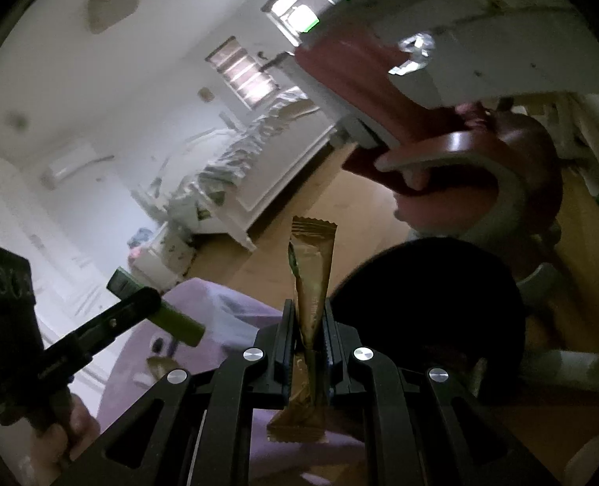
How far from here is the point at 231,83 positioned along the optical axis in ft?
11.648

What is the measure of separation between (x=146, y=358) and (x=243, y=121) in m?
4.277

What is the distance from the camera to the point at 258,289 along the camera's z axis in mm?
1487

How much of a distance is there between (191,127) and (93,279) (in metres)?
2.838

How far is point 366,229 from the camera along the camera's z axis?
4.048 feet

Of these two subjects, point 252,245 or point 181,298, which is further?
point 252,245

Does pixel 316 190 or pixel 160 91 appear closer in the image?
pixel 316 190

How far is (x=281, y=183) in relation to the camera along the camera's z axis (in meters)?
2.048

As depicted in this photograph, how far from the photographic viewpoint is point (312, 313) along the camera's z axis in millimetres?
109

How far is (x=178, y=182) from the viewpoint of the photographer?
327.6cm

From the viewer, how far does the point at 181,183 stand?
3241 mm

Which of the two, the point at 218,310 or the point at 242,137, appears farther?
the point at 242,137

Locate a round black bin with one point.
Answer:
[439,294]

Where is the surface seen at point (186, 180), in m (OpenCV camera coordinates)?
(-1.644, -0.921, 3.209)

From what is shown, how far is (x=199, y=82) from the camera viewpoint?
3311mm

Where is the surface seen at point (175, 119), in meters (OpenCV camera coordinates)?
(-2.013, -2.023, 3.229)

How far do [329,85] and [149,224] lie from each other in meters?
3.473

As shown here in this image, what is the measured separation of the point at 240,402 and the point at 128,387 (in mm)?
548
